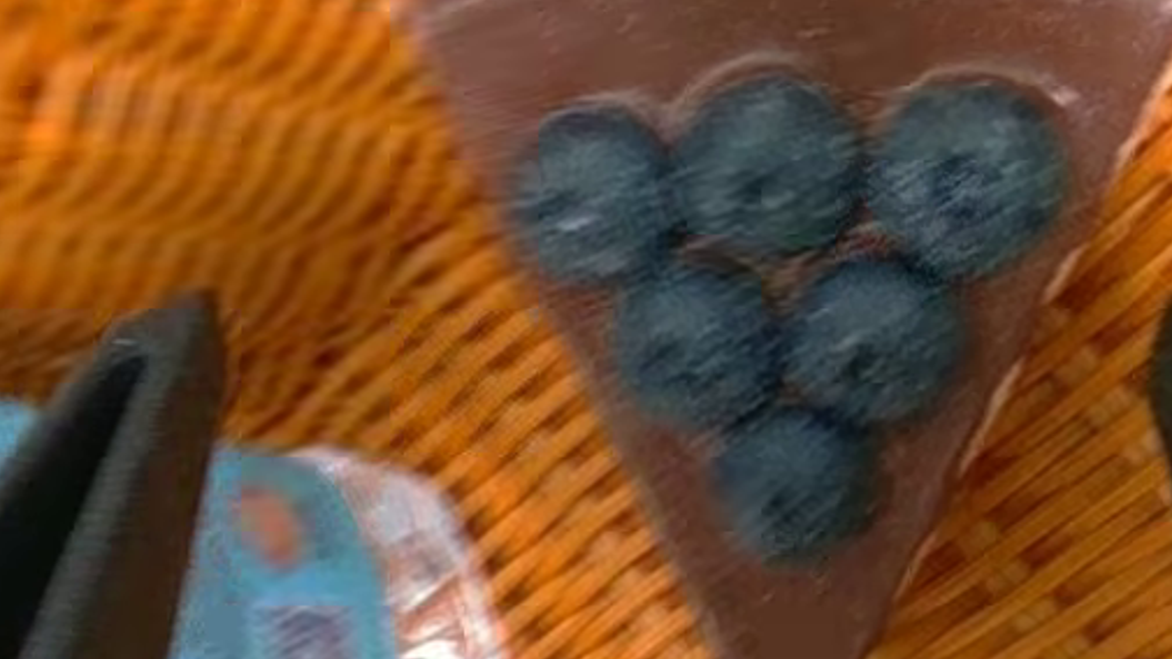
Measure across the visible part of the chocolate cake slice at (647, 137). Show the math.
Actual span ≈ 6.5 cm
Endpoints: (406, 12), (1026, 334)
Span in pixels = √((1026 − 406)² + (334 − 12)²) = 699 px
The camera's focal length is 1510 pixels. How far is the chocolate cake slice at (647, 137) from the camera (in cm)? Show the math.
Depth = focal length × actual span ÷ span in pixels = 1510 × 6.5 ÷ 699 = 14.0 cm
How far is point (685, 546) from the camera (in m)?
0.155
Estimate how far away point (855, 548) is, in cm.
14.9
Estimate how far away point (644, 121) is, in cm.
13.7
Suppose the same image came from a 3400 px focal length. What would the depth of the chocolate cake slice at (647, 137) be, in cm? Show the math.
Depth = focal length × actual span ÷ span in pixels = 3400 × 6.5 ÷ 699 = 31.6 cm
